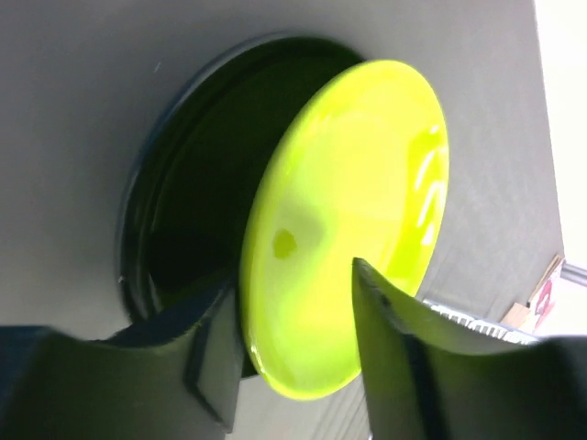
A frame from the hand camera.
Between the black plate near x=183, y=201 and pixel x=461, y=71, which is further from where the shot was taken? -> I think pixel x=461, y=71.
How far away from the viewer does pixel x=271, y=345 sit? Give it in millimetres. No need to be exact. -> Pixel x=271, y=345 sits about 145 millimetres away.
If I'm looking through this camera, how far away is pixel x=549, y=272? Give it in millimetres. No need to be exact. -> Roughly 714 millimetres from the viewpoint.
